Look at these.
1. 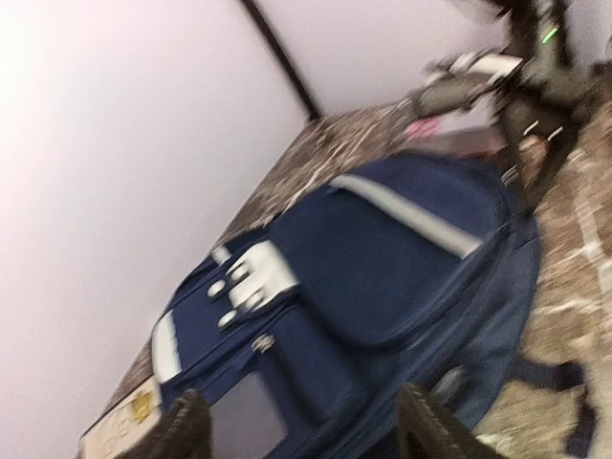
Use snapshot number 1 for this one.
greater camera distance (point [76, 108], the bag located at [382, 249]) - Point [76, 108]
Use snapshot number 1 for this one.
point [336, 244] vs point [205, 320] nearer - Point [336, 244]
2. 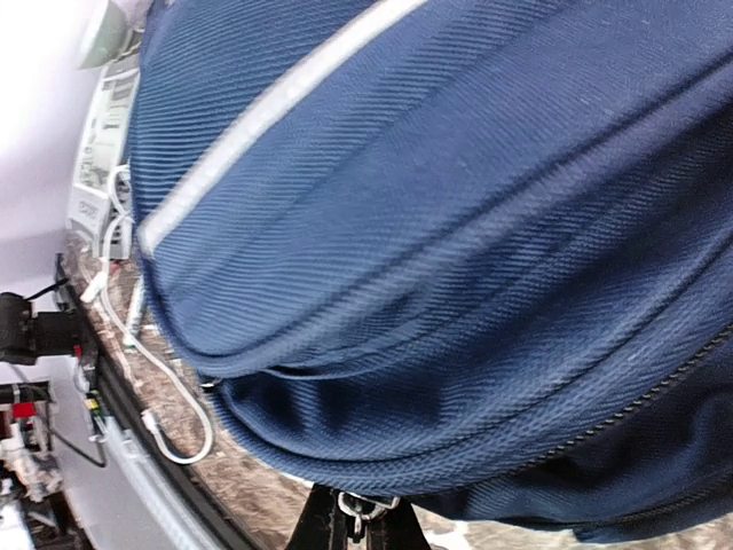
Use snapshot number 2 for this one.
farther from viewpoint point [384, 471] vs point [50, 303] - Point [50, 303]
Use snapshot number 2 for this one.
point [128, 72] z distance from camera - 34.1 centimetres
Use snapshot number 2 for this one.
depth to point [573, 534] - 13.0 centimetres
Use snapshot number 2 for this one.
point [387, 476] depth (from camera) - 6.8 centimetres
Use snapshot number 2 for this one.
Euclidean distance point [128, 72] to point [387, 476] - 45.6 centimetres
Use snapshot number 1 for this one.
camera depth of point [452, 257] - 20.5 centimetres
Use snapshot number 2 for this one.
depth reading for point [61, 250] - 58.5 centimetres
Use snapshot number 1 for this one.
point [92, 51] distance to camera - 44.1 centimetres
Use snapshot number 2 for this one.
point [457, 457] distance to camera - 6.5 centimetres
